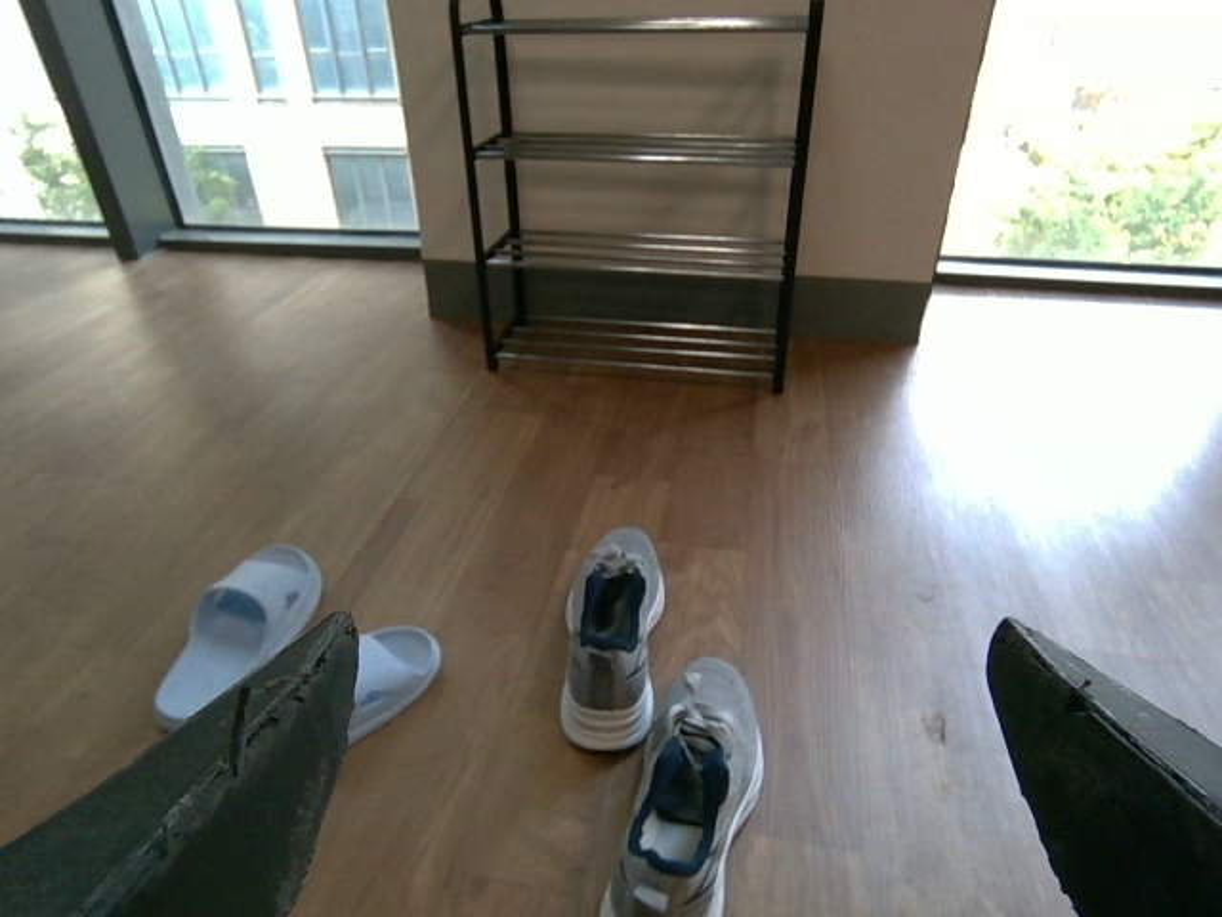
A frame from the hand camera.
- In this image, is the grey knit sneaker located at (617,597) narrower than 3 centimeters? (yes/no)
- No.
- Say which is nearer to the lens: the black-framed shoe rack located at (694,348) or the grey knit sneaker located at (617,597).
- The grey knit sneaker is closer.
